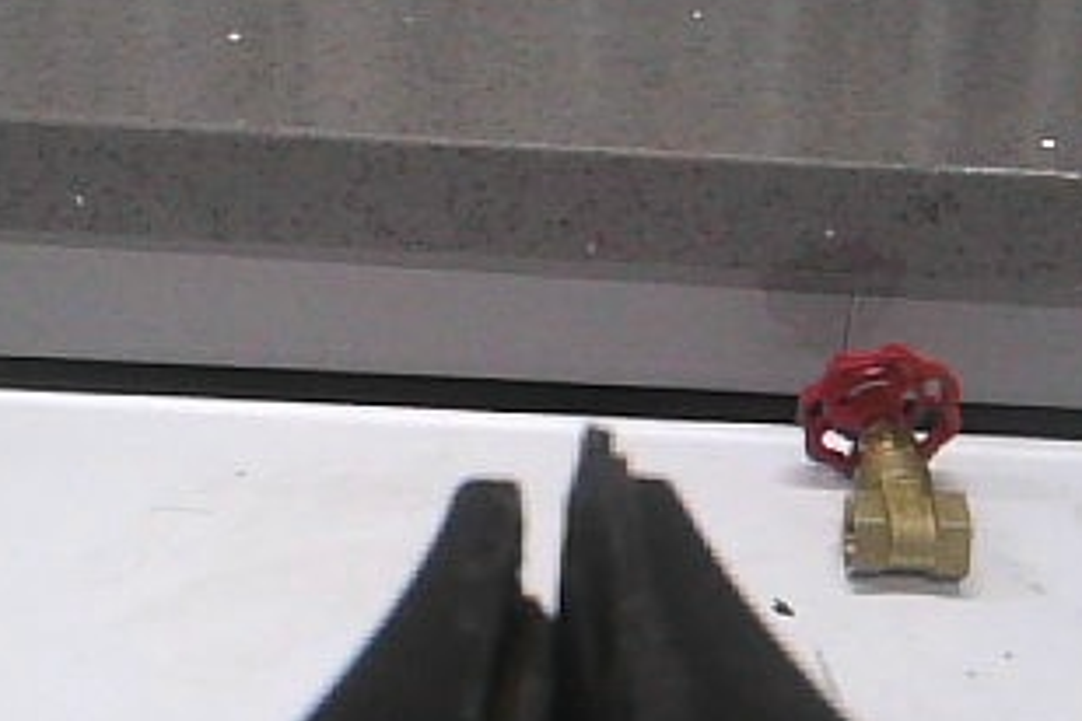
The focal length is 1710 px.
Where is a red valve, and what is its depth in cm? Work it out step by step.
Position in the image: (870, 390)
Endpoints: (799, 419), (961, 391)
Apparent size = √((961 − 799)² + (419 − 391)²) = 164 px
Actual size ≈ 5.1 cm
Distance from the camera = focal length × actual size ÷ apparent size = 1710 × 5.1 ÷ 164 = 53.2 cm
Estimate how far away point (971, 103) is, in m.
0.632
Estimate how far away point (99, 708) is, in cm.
42.2
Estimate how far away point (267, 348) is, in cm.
58.7
